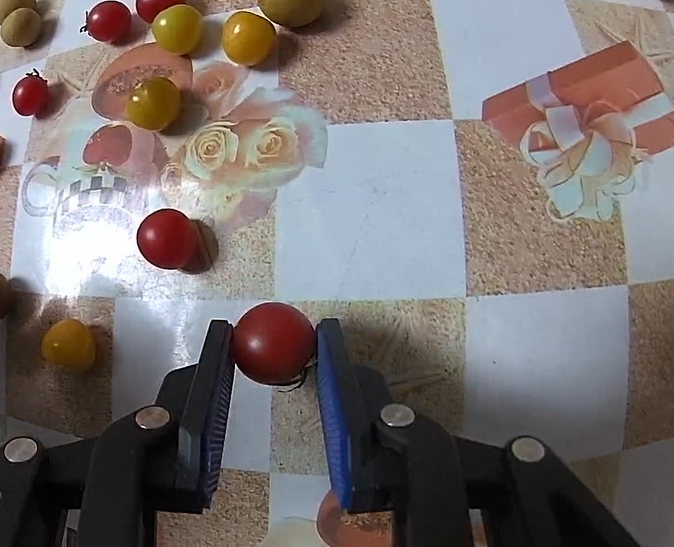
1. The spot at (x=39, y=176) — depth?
I'd say 167 mm.
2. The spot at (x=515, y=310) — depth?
I'd say 142 mm.
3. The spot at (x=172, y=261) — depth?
I'd say 143 mm.
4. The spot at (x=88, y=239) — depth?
I'd say 161 mm.
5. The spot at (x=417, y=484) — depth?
I'd say 64 mm.
